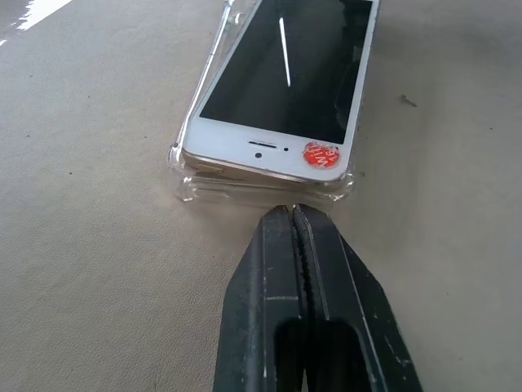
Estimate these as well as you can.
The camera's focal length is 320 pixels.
Prompt: The spot occupied by the white smartphone @ [240, 122] is where the case @ [191, 183] needs to end up; what move in the camera's left/right, up/down and forward/back directions gets it there?
(A) right: 1.6 cm / down: 2.1 cm / forward: 0.2 cm
(B) right: 1.6 cm / up: 2.1 cm / forward: 0.2 cm
Response: (B)

Prompt: Would a person carrying the white smartphone over to the red sticker have to move it toward the right or the left side of the photo?
(A) right
(B) left
Response: (A)

Prompt: Is the red sticker narrow enough to fit between gripper fingers opened all the way to 2.6 cm?
(A) No
(B) Yes
Response: (B)

